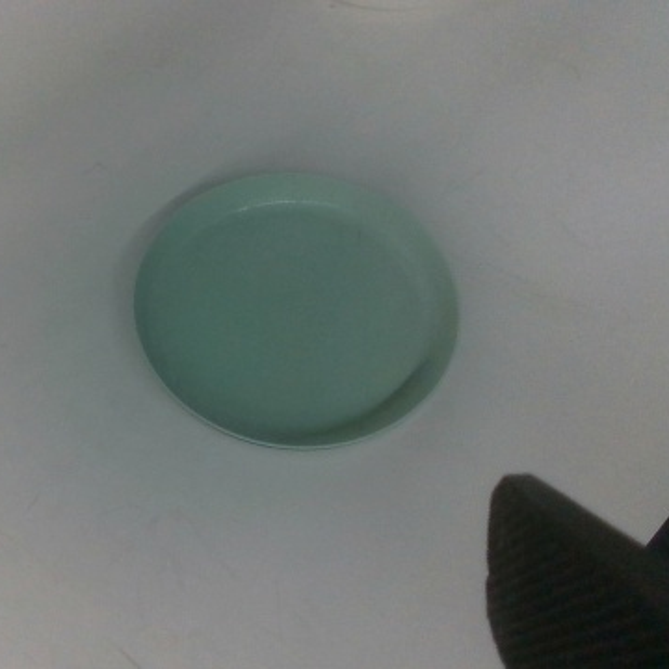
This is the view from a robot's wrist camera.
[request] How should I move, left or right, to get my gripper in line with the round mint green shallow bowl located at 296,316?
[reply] Right.
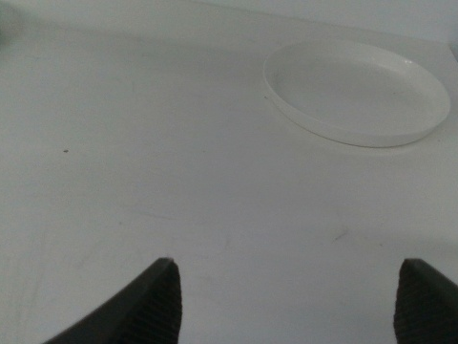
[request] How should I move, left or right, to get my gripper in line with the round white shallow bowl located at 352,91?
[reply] Right.
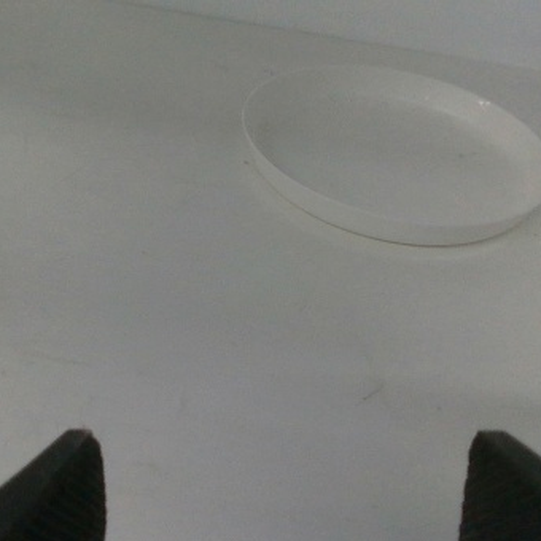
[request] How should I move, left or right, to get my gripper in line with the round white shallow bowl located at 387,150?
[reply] Right.
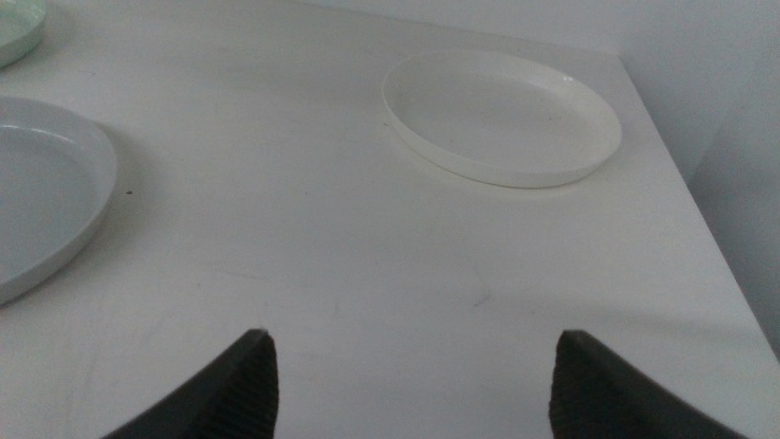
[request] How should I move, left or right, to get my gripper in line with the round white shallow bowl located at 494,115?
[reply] Right.
